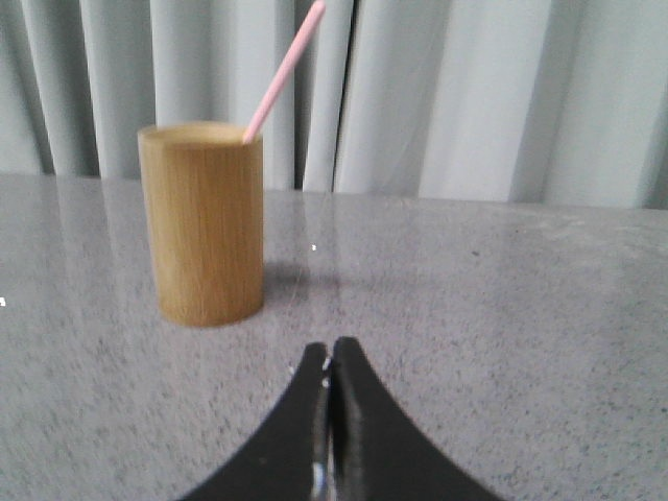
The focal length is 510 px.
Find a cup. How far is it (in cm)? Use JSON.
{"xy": [200, 176], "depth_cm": 32.7}
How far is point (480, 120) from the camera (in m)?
0.675
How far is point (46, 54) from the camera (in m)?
0.668
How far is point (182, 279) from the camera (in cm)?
35.6
